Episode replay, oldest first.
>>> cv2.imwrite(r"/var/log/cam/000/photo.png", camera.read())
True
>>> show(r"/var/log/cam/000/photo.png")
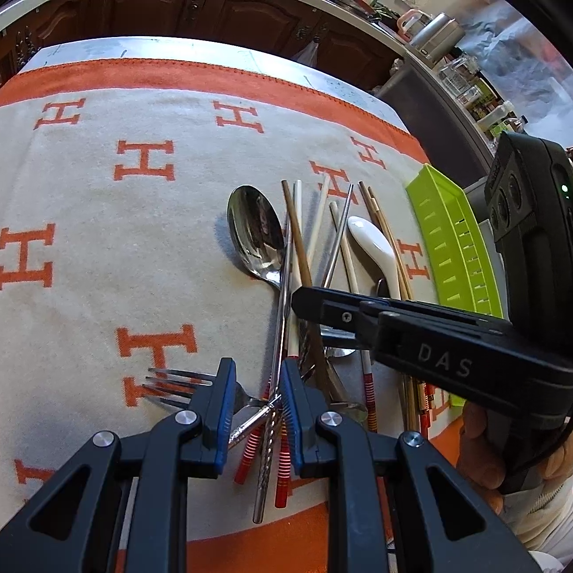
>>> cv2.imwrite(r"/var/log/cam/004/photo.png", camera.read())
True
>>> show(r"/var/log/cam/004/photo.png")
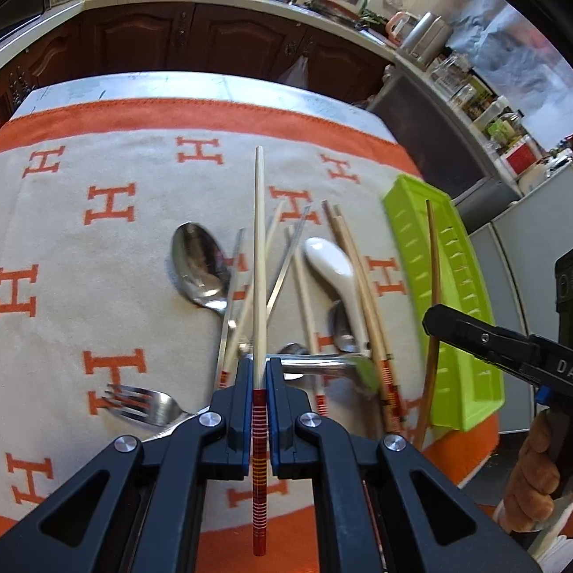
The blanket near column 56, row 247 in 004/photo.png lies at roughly 18.1 centimeters from the camera.
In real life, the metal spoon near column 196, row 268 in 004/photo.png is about 6.7 centimeters long.
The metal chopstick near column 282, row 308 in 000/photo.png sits 17.6 centimeters from the camera.
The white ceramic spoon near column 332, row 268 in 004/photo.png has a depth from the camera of 22.5 centimeters.
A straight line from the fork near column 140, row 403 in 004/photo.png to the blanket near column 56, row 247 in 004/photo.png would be 14.6 centimeters long.
